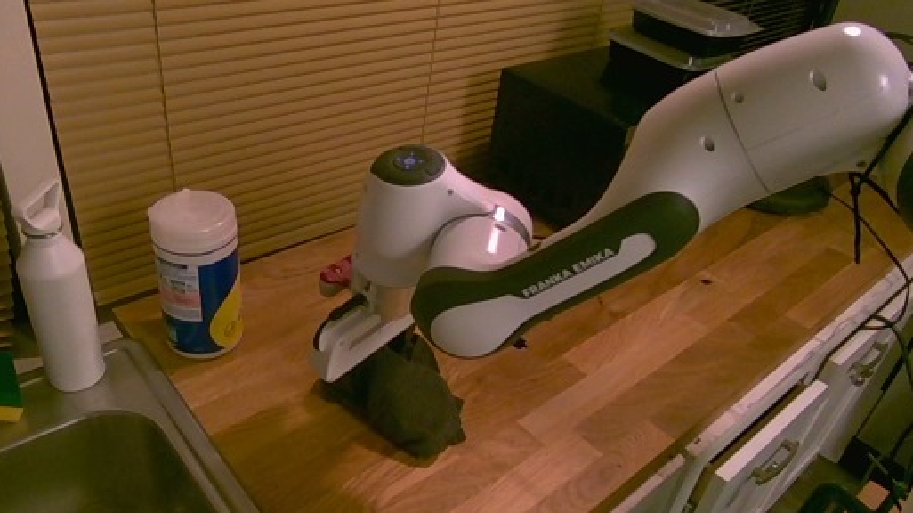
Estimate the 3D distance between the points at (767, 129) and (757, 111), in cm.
1.5
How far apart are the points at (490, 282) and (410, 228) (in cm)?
11.1
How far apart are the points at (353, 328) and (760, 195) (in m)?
0.402
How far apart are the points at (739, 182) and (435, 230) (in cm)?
27.1
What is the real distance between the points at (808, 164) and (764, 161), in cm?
3.2
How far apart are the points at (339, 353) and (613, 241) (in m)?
0.326
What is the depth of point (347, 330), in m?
0.746
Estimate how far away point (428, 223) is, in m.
0.678
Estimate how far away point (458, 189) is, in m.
0.671
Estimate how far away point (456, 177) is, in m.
0.676
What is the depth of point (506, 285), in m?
0.595
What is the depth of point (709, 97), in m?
0.540
